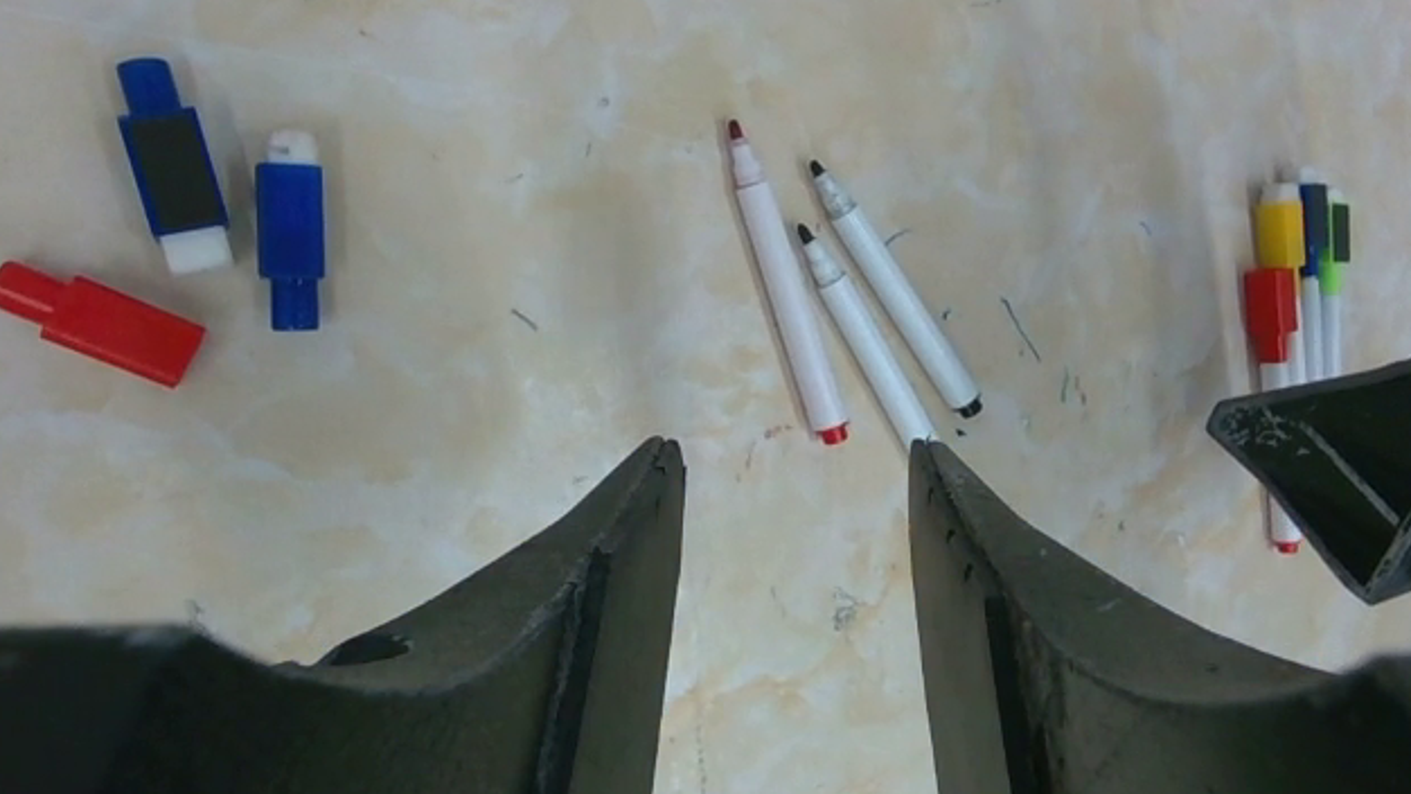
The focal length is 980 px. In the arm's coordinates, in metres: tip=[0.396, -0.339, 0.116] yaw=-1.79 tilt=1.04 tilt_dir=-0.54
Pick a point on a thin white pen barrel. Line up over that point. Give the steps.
Thin white pen barrel: pixel (767, 228)
Spot straight below the gripper: (601, 451)
Offset right in the image ≈ 0.041 m
Offset up in the image ≈ 0.057 m
Image right, in the arm's axes = (cos(yaw), sin(yaw)) = (cos(-1.79), sin(-1.79)) = (-0.217, -0.976)
Image up, in the arm's axes = (-sin(yaw), cos(yaw)) = (0.976, -0.217)
Move = offset right × image right + offset up × image up = 0.041 × (-0.217, -0.976) + 0.057 × (0.976, -0.217) = (0.047, -0.052) m
Goal = tip + move = (0.396, -0.339) + (0.047, -0.052) = (0.443, -0.391) m
Distance to move = √(0.047² + (-0.052)²) = 0.070 m
Lined up before moving (within 0.02 m)? 0.070 ≥ 0.02, so no
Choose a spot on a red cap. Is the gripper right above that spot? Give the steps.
Red cap: pixel (1265, 283)
Spot straight below the gripper: (601, 451)
Offset right in the image ≈ 0.241 m
Offset up in the image ≈ 0.058 m
Image right, in the arm's axes = (cos(yaw), sin(yaw)) = (cos(-1.79), sin(-1.79)) = (-0.217, -0.976)
Image up, in the arm's axes = (-sin(yaw), cos(yaw)) = (0.976, -0.217)
Move = offset right × image right + offset up × image up = 0.241 × (-0.217, -0.976) + 0.058 × (0.976, -0.217) = (0.004, -0.248) m
Goal = tip + move = (0.396, -0.339) + (0.004, -0.248) = (0.400, -0.587) m
Distance to move = √(0.004² + (-0.248)²) = 0.248 m
Lined up (within 0.02 m)? 0.248 ≥ 0.02, so no
